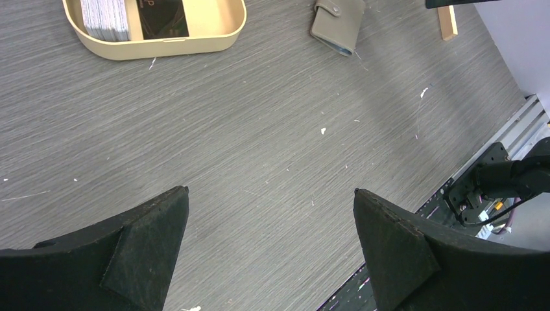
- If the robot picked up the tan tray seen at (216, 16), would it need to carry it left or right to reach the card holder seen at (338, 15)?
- right
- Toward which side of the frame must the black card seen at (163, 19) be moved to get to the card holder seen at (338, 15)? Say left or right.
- right
